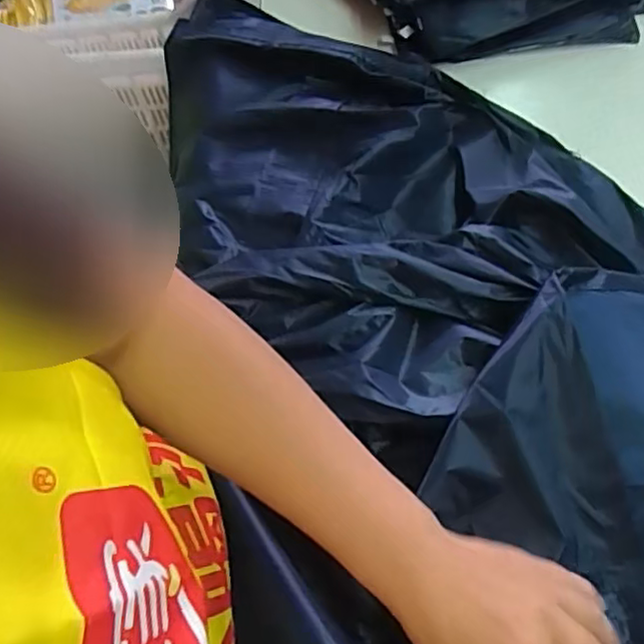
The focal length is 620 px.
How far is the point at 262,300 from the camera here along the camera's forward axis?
0.501 m

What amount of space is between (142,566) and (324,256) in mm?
287

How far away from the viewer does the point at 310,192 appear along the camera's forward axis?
1.864ft

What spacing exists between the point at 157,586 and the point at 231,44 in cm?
56.8

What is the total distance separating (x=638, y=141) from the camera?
0.580 m

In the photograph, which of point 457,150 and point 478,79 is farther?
point 478,79

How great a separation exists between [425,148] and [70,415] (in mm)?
434

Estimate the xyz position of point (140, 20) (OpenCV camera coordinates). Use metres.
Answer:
(-0.367, -0.636, 1.329)

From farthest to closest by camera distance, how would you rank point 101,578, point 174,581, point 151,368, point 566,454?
1. point 566,454
2. point 151,368
3. point 174,581
4. point 101,578

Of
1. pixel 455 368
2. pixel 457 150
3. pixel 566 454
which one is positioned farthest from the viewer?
pixel 457 150

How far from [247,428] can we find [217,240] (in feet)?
0.886

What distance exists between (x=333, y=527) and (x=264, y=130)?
0.409 meters

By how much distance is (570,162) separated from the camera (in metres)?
0.560

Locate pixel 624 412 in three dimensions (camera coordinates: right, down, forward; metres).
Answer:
(0.208, 0.061, 0.399)

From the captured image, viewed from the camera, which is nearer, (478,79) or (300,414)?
(300,414)

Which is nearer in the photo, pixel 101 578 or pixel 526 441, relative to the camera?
pixel 101 578

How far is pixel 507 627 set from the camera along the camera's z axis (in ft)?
1.023

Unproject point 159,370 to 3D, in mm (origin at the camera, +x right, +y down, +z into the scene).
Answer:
(-76, 22, 319)

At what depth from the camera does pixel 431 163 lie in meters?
0.583

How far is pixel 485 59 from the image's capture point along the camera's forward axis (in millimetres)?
637

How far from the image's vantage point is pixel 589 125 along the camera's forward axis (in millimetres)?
599

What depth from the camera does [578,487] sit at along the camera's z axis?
39.9cm

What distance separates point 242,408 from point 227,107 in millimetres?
407
